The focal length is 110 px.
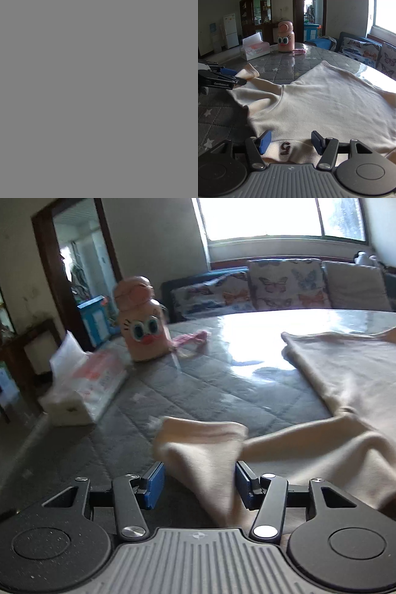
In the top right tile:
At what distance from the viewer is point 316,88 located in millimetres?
281

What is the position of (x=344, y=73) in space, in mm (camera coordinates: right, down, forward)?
(154, -84, 338)

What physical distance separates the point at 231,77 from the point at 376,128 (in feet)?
1.10

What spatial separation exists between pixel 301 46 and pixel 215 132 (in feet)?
1.97

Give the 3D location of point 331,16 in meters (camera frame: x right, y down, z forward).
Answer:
(0.660, -1.537, 1.609)

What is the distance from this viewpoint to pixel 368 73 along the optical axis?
38.4cm

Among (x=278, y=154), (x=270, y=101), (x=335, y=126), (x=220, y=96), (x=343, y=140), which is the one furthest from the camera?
(x=220, y=96)

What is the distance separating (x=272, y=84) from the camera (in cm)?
25.5

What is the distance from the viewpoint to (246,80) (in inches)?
10.93

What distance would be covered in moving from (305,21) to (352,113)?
12.784 ft

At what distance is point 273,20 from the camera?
2.55 metres

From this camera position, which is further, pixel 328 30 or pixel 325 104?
pixel 328 30

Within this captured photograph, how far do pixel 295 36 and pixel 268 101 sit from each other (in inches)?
107.17

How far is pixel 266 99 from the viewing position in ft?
0.74

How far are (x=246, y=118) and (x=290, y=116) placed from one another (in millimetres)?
86

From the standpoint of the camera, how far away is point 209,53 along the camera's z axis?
3.32 m

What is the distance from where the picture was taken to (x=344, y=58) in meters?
0.49

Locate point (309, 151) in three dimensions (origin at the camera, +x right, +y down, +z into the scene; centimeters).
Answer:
(1.8, 7.1, 14.2)

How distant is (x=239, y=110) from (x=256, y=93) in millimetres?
53

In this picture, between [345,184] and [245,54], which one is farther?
[245,54]

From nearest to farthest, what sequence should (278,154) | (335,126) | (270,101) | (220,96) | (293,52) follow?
(278,154) → (335,126) → (270,101) → (220,96) → (293,52)

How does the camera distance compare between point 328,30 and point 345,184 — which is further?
point 328,30

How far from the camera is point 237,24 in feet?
11.04
